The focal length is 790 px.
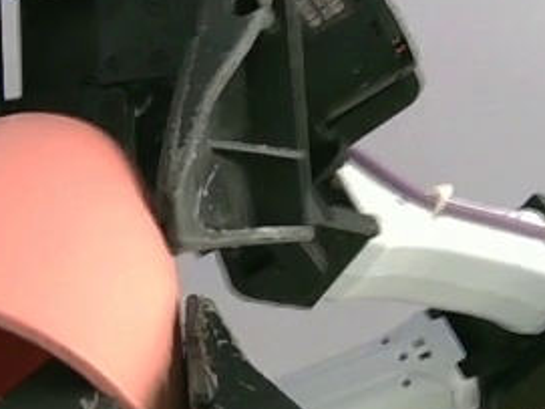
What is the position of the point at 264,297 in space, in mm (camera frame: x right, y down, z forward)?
(-4, 42, 360)

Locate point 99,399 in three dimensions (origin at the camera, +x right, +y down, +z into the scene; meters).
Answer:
(-0.020, 0.023, 0.089)

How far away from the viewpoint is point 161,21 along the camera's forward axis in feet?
0.773

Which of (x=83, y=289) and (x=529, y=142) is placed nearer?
(x=83, y=289)

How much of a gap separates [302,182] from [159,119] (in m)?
0.053

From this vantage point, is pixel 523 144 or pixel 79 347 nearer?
pixel 79 347

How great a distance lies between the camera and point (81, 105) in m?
0.239

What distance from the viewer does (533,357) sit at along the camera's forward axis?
510 millimetres

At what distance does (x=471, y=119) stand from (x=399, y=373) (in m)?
0.349

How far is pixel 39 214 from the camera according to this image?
11.5 cm

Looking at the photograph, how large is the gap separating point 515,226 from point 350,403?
156 mm

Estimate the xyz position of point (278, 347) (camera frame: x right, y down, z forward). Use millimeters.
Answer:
(5, 164, 908)

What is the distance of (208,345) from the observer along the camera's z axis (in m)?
0.110

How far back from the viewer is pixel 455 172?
82.2 centimetres

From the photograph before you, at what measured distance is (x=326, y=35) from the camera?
30.2 centimetres

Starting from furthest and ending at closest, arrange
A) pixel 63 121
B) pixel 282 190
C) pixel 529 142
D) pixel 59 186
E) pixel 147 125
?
1. pixel 529 142
2. pixel 147 125
3. pixel 282 190
4. pixel 63 121
5. pixel 59 186

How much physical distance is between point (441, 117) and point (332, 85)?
1.668 feet

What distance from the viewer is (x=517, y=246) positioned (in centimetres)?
46.8

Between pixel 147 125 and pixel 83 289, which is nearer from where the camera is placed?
pixel 83 289

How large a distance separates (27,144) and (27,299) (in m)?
0.053

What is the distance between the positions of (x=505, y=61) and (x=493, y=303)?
36.7 cm

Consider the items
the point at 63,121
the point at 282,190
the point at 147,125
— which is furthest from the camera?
the point at 147,125

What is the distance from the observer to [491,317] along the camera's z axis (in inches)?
19.32
